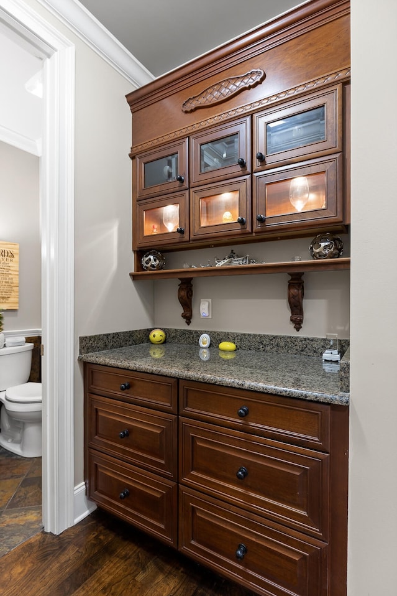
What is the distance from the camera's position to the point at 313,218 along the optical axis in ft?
4.67

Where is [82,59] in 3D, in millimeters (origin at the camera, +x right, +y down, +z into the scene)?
(-649, -1339, 1734)

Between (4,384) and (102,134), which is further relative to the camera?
(4,384)

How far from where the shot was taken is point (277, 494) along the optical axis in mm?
1132

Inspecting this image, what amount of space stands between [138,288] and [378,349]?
154 centimetres

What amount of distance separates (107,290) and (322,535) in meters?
1.55

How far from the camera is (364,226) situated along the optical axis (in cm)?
101

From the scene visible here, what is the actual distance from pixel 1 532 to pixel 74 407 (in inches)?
27.6

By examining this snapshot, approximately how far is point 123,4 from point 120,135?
2.05ft

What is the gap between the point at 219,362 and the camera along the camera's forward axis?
4.97ft

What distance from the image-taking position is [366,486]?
0.99 meters

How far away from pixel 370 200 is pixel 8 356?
9.45 ft

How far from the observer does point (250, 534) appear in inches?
46.7

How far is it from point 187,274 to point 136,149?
0.91m

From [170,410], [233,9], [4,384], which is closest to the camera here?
[170,410]

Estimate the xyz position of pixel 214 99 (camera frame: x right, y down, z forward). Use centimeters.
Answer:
(9, -110, 172)

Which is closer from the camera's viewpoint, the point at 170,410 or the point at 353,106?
the point at 353,106

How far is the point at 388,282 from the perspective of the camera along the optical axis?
97 cm

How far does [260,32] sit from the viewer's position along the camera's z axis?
1.54 meters

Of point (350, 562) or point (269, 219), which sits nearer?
point (350, 562)

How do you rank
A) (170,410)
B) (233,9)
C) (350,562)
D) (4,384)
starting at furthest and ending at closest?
(4,384)
(233,9)
(170,410)
(350,562)

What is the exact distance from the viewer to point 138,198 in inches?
79.9

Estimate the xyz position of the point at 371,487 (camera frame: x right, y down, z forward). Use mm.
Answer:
(555, 606, 988)
